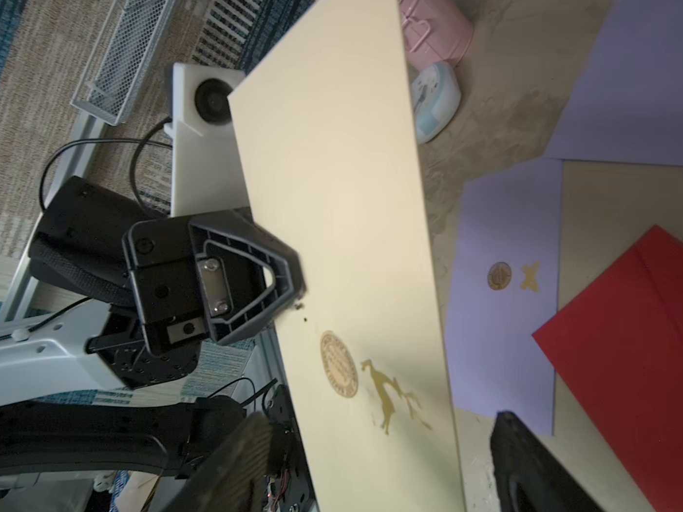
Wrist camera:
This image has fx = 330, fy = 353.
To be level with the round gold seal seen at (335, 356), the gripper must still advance 3.8 cm.
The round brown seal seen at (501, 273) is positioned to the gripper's right.
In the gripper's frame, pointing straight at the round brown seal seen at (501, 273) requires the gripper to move down.
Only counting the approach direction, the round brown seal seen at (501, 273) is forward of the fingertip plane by 20.1 cm.
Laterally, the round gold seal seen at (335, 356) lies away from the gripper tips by 1.9 cm to the left.
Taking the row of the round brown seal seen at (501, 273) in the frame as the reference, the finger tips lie below it.
